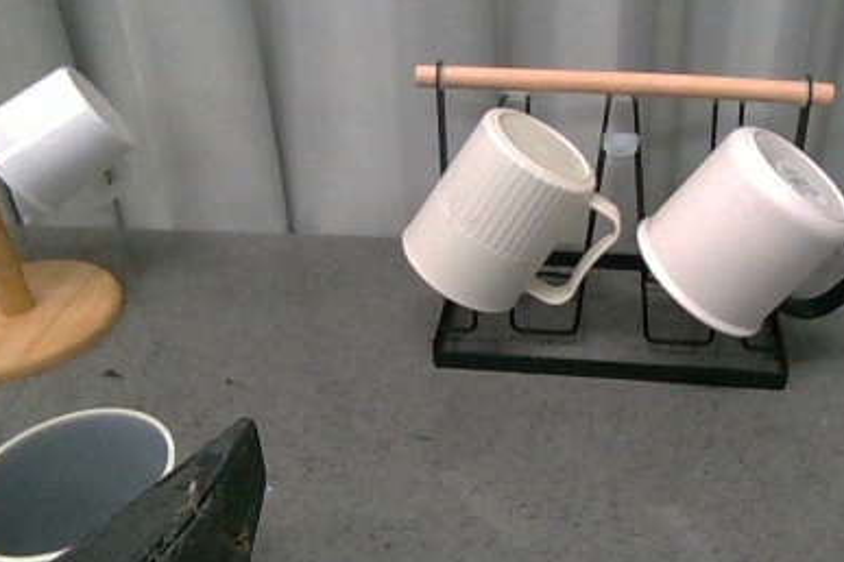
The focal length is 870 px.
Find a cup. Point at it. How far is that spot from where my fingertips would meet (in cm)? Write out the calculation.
Where the fingertips would meet: at (599, 442), depth ~ 10.0 cm
Cup: at (513, 192), depth ~ 47.5 cm
Ahead = object depth - fingertip depth = 47.5 - 10.0 = 37.5 cm
Right of the fingertips ~ -1.8 cm
Down from the fingertips ~ -5.3 cm
Straight-line distance = sqrt(ahead**2 + right**2 + down**2) = sqrt(37.5**2 + (-1.8)**2 + (-5.3)**2) = 37.9 cm
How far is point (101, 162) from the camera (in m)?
0.55
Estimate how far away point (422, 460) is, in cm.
48.9
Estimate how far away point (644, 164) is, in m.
0.58
